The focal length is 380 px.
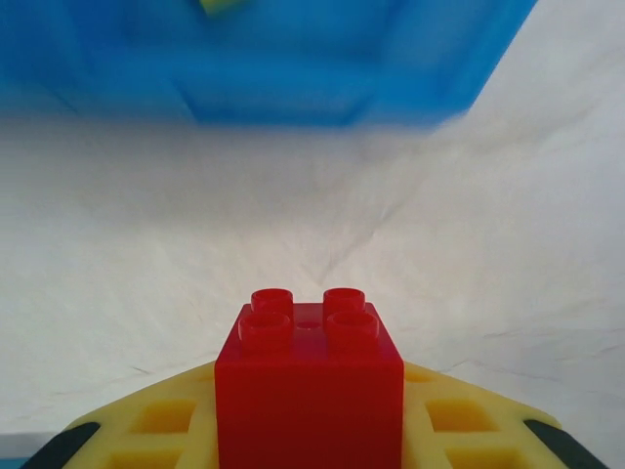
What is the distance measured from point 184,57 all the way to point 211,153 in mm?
60

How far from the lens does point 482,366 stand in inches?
8.44

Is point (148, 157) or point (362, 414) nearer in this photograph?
point (362, 414)

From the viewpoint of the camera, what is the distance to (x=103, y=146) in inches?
6.98

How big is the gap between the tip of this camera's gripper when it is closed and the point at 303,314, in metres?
0.02

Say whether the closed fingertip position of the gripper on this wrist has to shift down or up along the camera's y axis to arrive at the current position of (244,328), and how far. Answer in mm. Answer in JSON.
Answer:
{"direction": "up", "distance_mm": 20}

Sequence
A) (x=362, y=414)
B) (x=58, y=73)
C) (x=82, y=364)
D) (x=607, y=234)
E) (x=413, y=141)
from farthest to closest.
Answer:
(x=607, y=234) > (x=413, y=141) > (x=82, y=364) > (x=58, y=73) > (x=362, y=414)

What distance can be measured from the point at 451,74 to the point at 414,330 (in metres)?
0.13

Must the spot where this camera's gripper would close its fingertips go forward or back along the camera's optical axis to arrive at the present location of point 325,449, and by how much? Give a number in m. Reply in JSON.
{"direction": "back", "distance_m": 0.033}

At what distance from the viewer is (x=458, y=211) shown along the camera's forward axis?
214 millimetres

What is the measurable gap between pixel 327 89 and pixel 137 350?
0.14m

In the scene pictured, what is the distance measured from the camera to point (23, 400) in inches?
6.62

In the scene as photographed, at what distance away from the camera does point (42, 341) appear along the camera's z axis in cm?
17.0

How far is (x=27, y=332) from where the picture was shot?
0.17 meters

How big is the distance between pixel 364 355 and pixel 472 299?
0.18 meters

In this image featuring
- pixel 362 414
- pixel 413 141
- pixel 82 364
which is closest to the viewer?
pixel 362 414

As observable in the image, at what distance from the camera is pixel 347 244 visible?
20.0 centimetres

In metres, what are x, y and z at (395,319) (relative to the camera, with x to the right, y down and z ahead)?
(0.048, 0.044, 0.204)

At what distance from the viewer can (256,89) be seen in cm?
13.8

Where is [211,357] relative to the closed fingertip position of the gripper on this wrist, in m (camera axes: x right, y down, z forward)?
(-0.047, 0.023, 0.092)

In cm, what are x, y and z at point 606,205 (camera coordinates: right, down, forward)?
(18.6, -1.9, 23.5)

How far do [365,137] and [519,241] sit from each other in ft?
0.36

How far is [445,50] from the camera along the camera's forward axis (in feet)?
0.48

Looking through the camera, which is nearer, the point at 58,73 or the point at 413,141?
the point at 58,73

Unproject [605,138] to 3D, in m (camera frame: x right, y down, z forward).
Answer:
(0.186, -0.061, 0.236)

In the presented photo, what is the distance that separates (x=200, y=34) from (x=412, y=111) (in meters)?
0.11

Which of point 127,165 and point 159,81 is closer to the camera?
point 159,81
